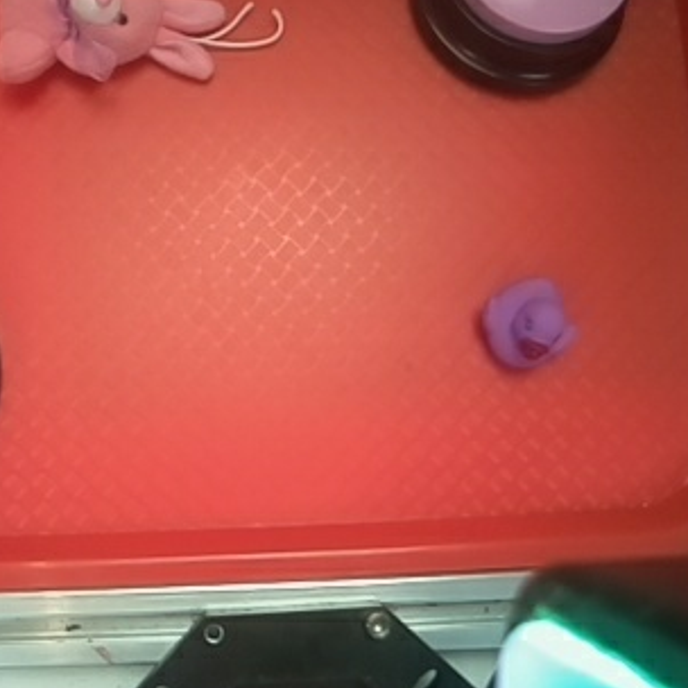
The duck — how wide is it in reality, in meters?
about 0.034 metres
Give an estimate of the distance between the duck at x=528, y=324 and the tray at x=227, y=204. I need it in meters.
about 0.135 metres
